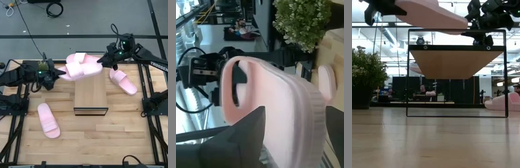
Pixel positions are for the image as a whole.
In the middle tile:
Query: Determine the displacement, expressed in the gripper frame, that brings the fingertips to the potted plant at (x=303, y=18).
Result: right by 1.6 inches, up by 3.1 inches, forward by 12.3 inches
